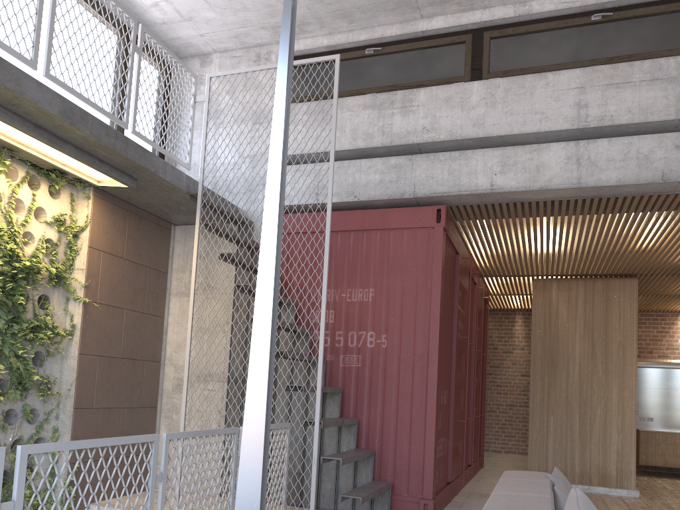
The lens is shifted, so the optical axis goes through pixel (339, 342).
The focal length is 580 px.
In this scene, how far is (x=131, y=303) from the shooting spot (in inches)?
237

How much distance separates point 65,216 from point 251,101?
2.46 metres

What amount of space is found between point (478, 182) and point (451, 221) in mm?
694

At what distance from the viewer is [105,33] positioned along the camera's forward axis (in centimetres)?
587

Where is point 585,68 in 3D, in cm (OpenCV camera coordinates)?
(226, -253, 537)

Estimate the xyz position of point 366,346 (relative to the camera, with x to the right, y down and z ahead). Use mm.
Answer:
(268, 43, 5943)

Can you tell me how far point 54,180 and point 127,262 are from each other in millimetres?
1033

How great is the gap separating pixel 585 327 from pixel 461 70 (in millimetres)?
4584

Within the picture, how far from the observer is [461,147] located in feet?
19.3

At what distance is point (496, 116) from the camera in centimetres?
560

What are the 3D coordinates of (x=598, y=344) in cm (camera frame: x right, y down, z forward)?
(387, 2, 871)

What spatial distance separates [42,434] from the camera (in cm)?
522

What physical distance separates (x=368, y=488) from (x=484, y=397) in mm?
5490

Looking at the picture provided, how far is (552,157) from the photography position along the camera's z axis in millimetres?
5395

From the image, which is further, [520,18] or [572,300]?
[572,300]

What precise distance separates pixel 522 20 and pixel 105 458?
19.4 feet

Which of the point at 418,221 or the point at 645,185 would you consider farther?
the point at 418,221

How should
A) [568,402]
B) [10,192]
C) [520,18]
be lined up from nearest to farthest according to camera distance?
[10,192], [520,18], [568,402]

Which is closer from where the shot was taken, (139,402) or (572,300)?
(139,402)

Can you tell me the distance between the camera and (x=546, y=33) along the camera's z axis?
5624mm

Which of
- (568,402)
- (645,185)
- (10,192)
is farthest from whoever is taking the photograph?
(568,402)

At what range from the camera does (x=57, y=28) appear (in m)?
5.30

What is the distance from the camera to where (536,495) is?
3151 millimetres
